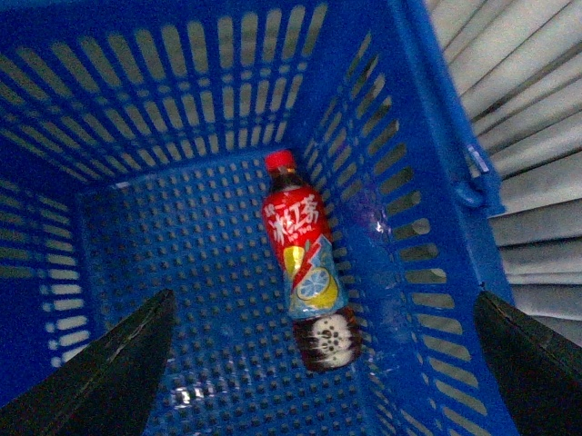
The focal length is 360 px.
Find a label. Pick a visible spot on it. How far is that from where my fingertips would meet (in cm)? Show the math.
Where the fingertips would meet: at (319, 303), depth ≈ 10.0 cm
Label: at (294, 213), depth ≈ 34.9 cm
Ahead = object depth - fingertip depth = 34.9 - 10.0 = 24.9 cm
Right of the fingertips ≈ -0.5 cm
Down from the fingertips ≈ -3.1 cm
Distance = √(ahead² + right² + down²) = √(24.9² + (-0.5)² + (-3.1)²) = 25.1 cm
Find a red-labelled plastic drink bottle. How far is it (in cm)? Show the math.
Position in the image: (326, 331)
Edges: (275, 152), (336, 367)
Size in the image = √((336 - 275)² + (367 - 152)²) = 223 px
True size ≈ 22.0 cm
Distance from the camera = focal length × true size / size in the image = 360 × 22.0 / 223 = 35.5 cm
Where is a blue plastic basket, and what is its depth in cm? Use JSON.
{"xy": [144, 109], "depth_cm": 28.4}
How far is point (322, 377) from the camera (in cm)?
38.8
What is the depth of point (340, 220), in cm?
35.3
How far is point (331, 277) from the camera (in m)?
0.353
